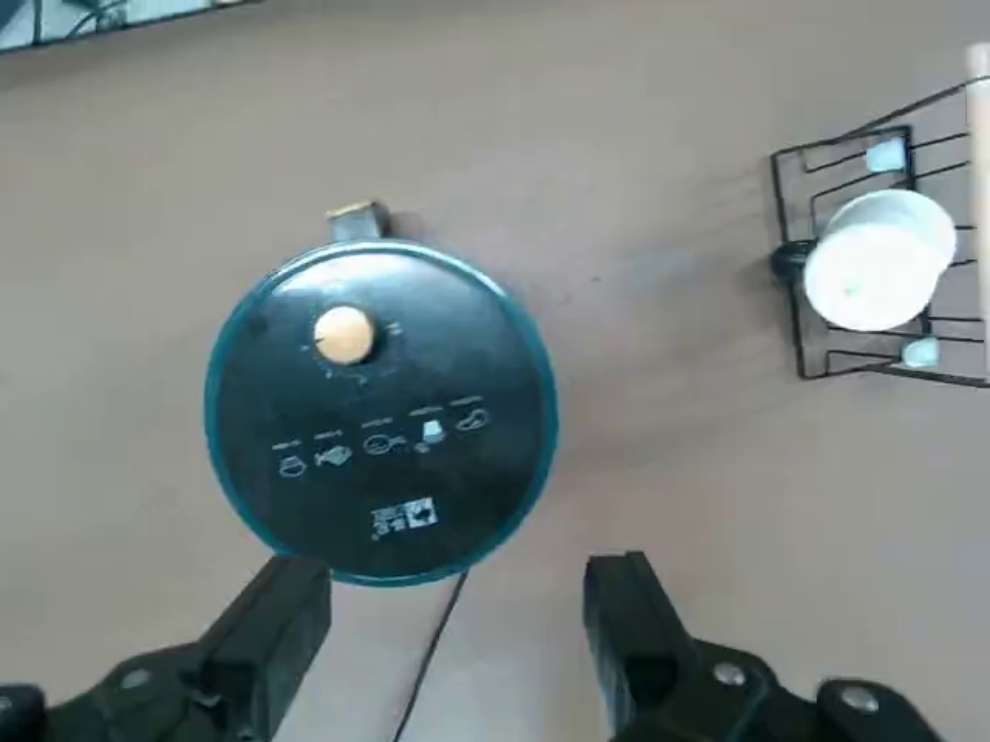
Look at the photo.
**Before I do anything, I need to know how wide the round gold-tan knob @ <345, 331> is.**
0.032m.

**Distance of the round gold-tan knob @ <345, 331> from the lens?**
0.325m.

